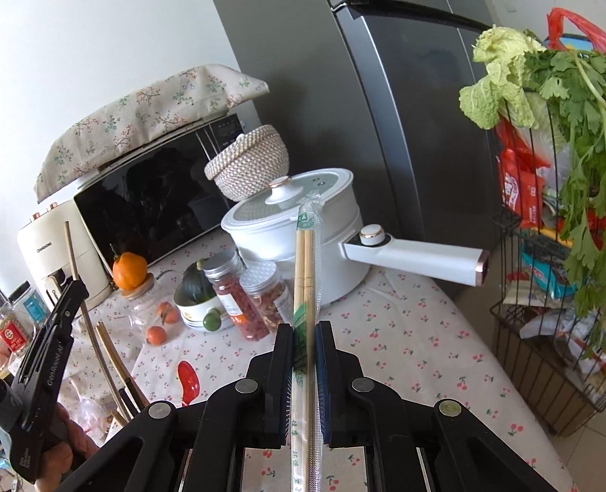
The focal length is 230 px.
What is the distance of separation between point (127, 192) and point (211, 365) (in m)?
0.430

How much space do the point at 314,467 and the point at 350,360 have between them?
0.174 feet

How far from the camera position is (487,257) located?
272mm

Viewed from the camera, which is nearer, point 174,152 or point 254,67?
point 174,152

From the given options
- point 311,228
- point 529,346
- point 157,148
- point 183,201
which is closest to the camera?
point 311,228

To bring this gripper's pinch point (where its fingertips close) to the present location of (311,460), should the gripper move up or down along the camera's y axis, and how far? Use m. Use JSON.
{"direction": "down", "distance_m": 0.050}

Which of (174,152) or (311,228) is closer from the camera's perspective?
(311,228)

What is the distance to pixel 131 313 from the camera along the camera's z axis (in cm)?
49.4

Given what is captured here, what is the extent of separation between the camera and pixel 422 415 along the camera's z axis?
0.066 meters

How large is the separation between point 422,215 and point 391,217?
3.66 inches

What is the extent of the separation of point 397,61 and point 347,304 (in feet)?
1.606

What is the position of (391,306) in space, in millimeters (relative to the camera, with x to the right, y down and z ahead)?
(135, 81, 417)

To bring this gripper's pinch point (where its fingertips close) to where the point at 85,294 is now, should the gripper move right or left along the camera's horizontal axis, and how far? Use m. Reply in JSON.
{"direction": "left", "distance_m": 0.202}

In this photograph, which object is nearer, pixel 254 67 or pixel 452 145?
pixel 452 145

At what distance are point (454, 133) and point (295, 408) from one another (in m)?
0.723

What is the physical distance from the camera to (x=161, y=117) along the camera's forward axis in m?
0.521

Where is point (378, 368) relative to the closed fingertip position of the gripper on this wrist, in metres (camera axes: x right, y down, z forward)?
(0.094, 0.109, 0.199)

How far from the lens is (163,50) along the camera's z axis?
715 mm

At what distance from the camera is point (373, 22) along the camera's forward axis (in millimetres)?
394

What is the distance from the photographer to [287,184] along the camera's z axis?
0.456 m

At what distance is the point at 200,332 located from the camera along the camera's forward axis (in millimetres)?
518

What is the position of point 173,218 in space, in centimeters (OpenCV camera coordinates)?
(-31.7, -8.8, 62.1)

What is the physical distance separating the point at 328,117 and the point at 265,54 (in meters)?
0.317

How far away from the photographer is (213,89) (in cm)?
55.1

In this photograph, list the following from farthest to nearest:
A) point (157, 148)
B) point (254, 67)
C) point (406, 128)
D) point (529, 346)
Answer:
point (254, 67) → point (157, 148) → point (406, 128) → point (529, 346)

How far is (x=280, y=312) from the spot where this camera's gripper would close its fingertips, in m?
0.280

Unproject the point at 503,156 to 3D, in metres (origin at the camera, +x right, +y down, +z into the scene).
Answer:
(0.270, -0.133, 0.292)
